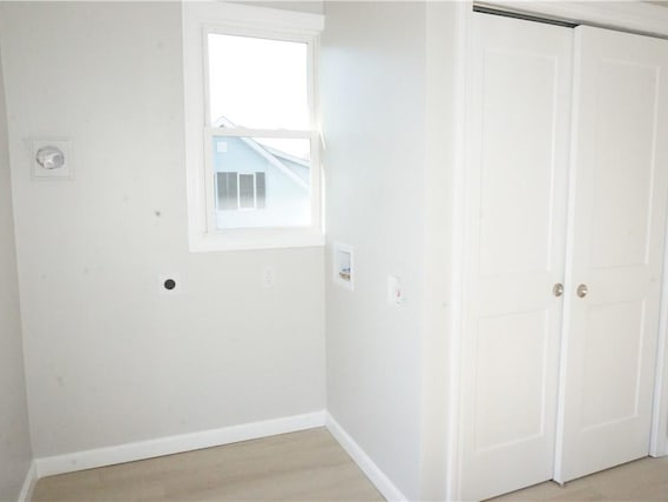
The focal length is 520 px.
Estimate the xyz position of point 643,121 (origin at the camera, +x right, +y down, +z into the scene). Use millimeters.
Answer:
(1474, -614, 2444)

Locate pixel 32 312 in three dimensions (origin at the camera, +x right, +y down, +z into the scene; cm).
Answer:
(-148, 30, 255)

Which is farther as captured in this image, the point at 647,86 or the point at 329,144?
the point at 329,144

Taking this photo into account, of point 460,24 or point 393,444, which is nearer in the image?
point 460,24

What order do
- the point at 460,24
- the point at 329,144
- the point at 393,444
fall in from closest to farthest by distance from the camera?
1. the point at 460,24
2. the point at 393,444
3. the point at 329,144

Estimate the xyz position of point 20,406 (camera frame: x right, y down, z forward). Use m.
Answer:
(-1.47, 0.73, 2.45)

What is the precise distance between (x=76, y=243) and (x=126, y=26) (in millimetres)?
1101

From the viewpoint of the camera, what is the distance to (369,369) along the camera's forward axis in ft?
8.46

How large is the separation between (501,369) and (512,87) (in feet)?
3.96

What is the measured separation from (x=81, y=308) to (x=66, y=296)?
92 millimetres

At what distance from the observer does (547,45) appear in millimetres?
2190

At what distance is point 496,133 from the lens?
6.99 ft

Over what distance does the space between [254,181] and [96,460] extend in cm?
170

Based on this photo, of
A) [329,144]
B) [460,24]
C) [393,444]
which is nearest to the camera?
[460,24]

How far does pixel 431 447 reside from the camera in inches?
85.3

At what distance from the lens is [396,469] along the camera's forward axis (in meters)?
2.35

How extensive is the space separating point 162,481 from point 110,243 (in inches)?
48.1

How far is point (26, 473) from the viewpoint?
2458 mm

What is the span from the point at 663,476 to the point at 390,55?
2.42 metres

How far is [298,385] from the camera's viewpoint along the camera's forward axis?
311cm

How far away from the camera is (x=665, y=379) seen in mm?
2668

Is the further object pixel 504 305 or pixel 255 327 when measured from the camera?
pixel 255 327

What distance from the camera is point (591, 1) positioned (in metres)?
2.22
